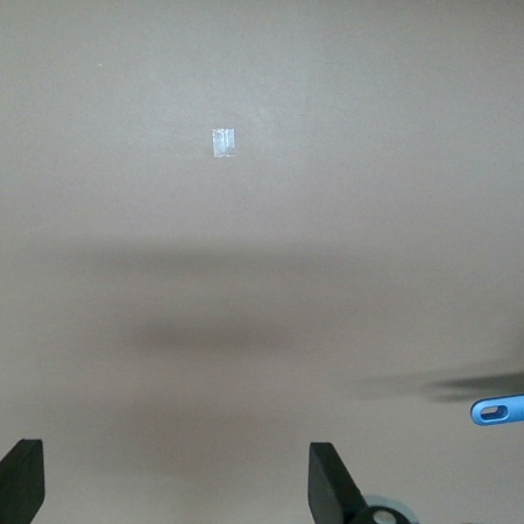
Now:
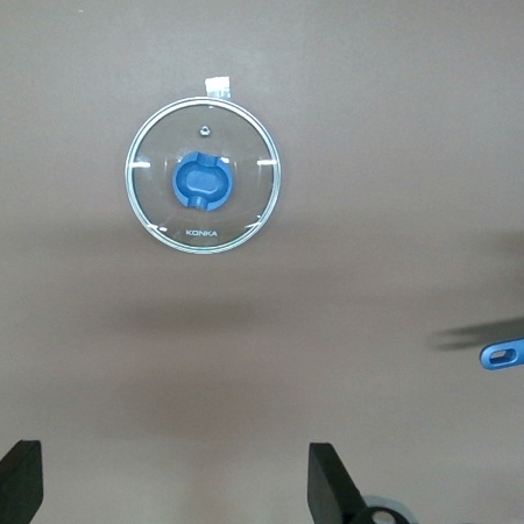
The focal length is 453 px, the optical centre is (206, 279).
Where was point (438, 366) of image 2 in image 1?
[431, 416]
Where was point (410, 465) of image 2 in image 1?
hidden
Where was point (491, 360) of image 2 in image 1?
[483, 415]
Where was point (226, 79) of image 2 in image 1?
[231, 131]
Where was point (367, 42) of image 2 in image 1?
[366, 102]
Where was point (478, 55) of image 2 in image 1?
[473, 119]
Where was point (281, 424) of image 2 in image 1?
[271, 463]
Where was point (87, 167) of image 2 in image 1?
[98, 204]
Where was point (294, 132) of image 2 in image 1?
[294, 182]
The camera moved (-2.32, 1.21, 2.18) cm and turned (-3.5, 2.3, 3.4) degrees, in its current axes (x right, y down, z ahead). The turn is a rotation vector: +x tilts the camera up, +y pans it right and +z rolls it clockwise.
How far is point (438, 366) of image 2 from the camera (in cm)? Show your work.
In image 1: (431, 416)
Lens distortion: small
Corrected for the turn = (431, 416) rotated by (3.5, -2.3, -3.4) degrees = (412, 372)
Parallax in x = 412 − 438 = -26 px
Pixels from centre = 412 − 206 = 206 px
Depth = (focal length × move right − pixels from centre × move ahead) ÷ parallax = (453 × (-2.32) − 206 × 2.18) ÷ (-26) = (-1050.96 − 449.08) ÷ (-26) = -1500.04 ÷ (-26) = 57.7 cm
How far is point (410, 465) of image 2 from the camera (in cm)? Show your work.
In image 1: hidden, so can't triangulate
Estimated depth ≈ 61.8 cm
